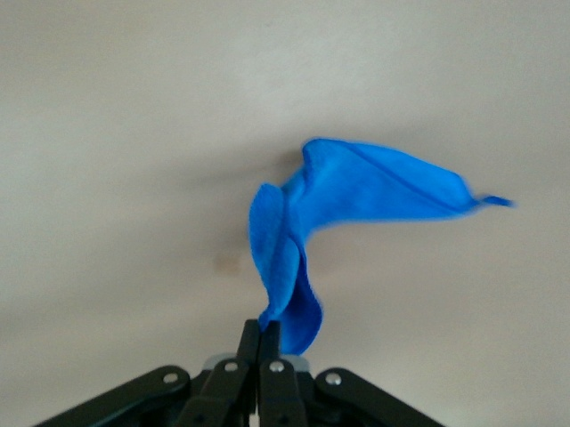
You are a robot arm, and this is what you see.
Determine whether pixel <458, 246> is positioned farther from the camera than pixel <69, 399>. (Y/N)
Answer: N
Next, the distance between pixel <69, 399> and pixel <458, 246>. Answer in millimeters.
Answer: 558
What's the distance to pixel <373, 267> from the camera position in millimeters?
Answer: 410
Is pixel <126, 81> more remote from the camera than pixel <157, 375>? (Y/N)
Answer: Y
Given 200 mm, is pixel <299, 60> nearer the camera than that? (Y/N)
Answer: N
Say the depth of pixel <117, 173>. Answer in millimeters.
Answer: 388
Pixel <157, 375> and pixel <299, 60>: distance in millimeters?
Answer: 324
